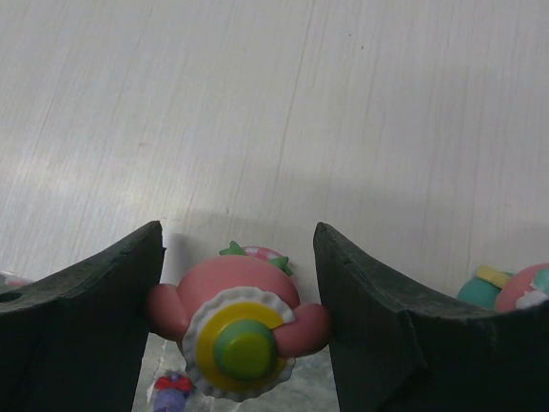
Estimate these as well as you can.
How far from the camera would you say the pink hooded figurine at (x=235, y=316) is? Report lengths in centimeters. 10
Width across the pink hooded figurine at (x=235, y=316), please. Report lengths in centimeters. 4
